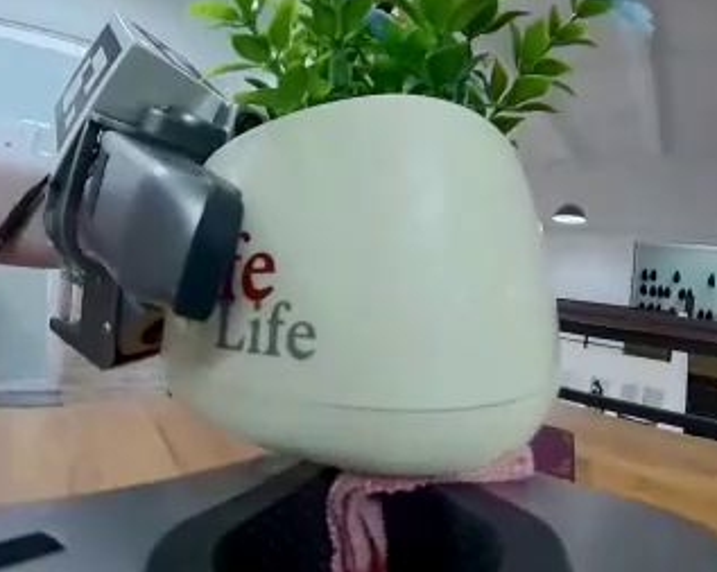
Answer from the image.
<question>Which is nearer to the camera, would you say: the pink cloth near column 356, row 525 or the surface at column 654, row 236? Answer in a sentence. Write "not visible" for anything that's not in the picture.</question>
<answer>The pink cloth near column 356, row 525 is nearer the lens.</answer>
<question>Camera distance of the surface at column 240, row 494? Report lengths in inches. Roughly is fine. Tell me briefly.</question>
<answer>3 inches or so.</answer>
